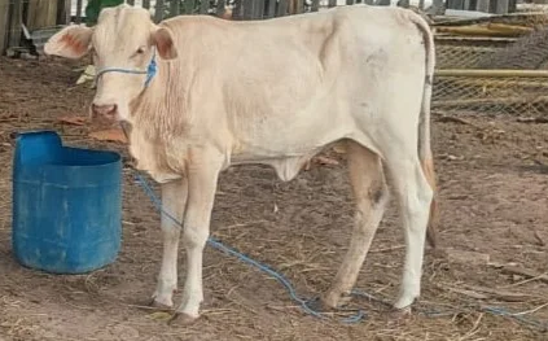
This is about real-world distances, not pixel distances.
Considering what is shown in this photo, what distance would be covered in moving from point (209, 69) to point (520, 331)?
1713 mm

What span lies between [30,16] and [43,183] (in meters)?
7.75

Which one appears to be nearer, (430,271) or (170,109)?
(170,109)

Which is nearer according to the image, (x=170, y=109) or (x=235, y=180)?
(x=170, y=109)

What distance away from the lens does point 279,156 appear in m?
4.61

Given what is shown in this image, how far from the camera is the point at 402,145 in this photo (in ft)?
15.1

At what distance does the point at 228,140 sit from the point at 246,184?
2382 mm

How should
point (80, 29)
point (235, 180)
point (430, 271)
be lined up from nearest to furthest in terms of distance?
1. point (80, 29)
2. point (430, 271)
3. point (235, 180)

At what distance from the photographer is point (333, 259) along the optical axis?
18.0 ft

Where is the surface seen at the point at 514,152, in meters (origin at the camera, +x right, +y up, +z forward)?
(1.77, 0.13, 8.02)

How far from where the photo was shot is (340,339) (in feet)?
14.5

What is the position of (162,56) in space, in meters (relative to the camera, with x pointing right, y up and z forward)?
(-0.43, 0.44, 4.17)

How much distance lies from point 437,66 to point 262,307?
5181 millimetres

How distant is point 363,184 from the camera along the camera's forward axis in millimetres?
4807

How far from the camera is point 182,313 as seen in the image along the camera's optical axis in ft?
14.7

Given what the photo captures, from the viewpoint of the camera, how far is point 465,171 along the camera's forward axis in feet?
23.7

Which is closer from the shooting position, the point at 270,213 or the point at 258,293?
the point at 258,293

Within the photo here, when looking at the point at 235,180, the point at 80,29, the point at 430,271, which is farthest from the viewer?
the point at 235,180

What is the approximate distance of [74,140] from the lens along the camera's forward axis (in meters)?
7.74

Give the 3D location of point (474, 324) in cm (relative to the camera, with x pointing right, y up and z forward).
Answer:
(86, -66, 466)

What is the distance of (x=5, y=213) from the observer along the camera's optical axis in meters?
5.98

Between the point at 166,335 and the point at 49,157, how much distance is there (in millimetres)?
1319

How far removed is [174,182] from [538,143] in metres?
4.53
